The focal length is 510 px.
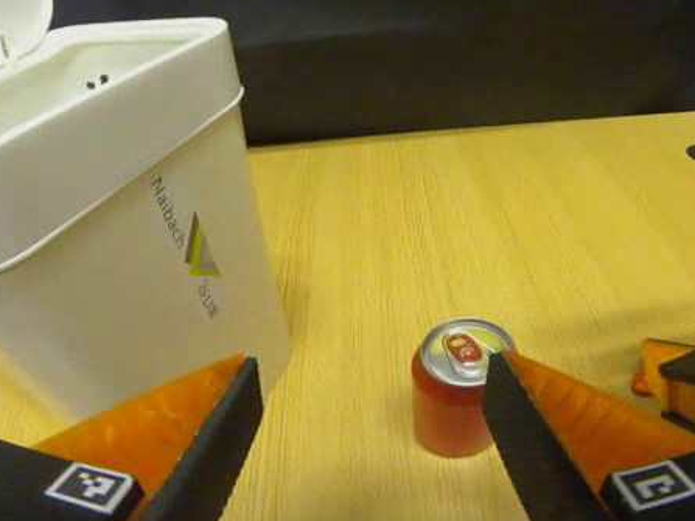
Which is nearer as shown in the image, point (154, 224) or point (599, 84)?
point (154, 224)

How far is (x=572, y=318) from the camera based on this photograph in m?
0.386

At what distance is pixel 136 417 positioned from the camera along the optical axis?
0.113 metres

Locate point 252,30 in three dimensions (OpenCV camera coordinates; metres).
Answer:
(-0.109, -0.281, 0.484)

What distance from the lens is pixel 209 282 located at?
256mm

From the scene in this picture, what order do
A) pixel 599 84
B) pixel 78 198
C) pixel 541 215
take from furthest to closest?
pixel 599 84
pixel 541 215
pixel 78 198

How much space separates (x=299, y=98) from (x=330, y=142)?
0.097 metres

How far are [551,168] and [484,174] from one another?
0.284ft

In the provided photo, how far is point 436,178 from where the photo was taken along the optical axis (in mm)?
570

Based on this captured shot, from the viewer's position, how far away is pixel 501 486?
0.285 metres

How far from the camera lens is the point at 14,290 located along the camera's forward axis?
0.149 m

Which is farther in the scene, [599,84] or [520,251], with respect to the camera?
[599,84]

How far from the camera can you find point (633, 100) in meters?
0.592

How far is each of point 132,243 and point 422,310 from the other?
277 mm

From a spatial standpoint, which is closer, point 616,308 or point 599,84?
point 616,308

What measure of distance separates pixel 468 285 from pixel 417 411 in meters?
0.184

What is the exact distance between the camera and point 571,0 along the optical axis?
0.471 meters

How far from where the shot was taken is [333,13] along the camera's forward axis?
0.478 metres

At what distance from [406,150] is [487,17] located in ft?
0.716

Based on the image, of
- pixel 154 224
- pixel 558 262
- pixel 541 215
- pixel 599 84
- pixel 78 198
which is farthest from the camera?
pixel 599 84

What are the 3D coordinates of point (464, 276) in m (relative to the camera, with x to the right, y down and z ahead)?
(0.105, 0.018, 0.444)

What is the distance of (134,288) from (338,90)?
44.6cm

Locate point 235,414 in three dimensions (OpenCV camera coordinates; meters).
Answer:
(-0.031, 0.049, 0.129)
